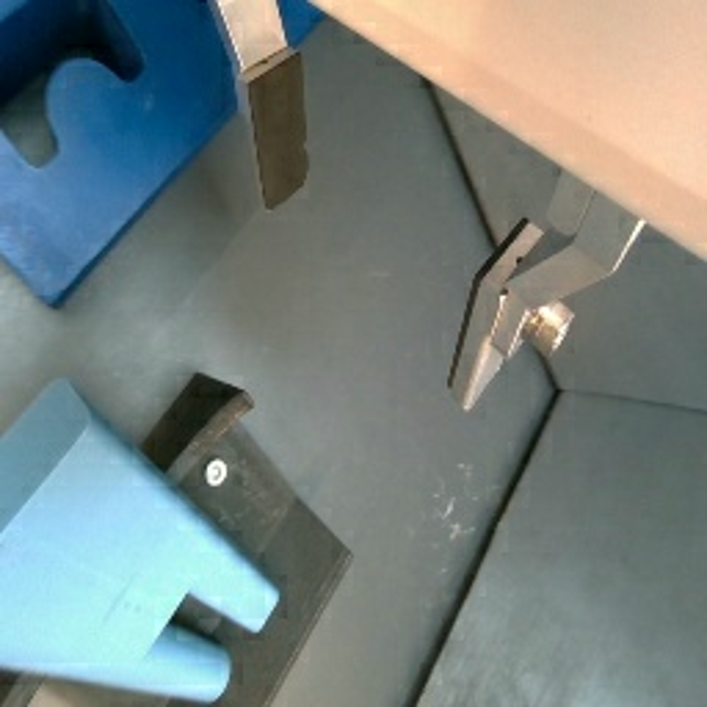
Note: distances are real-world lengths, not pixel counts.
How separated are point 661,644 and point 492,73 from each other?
356 mm

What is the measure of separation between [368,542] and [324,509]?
0.040m

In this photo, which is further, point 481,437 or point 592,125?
point 481,437

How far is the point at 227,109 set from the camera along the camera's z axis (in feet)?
0.584

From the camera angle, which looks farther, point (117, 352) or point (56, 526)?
point (117, 352)

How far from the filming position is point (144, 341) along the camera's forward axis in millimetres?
210

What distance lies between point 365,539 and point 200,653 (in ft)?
0.395

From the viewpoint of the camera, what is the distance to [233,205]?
230mm

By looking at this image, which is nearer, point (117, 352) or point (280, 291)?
point (117, 352)

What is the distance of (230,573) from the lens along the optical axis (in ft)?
0.584

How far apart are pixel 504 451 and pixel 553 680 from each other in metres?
0.124

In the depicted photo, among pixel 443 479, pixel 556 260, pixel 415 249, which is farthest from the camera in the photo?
pixel 443 479

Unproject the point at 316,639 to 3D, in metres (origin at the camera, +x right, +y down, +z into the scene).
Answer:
(-0.018, 0.132, 0.264)

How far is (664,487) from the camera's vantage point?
34.1cm

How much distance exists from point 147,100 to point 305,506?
168 mm

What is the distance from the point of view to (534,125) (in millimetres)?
76

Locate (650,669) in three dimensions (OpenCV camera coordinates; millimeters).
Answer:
(212, 165, 297)

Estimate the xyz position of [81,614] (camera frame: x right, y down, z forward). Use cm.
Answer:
(-7.5, 5.6, 12.1)

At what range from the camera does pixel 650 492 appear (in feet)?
1.115

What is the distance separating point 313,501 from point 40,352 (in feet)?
0.498

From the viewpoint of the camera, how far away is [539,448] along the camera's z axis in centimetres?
35.7

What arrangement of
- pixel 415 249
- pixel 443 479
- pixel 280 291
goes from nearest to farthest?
pixel 280 291, pixel 415 249, pixel 443 479

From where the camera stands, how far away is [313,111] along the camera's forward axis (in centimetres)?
25.4
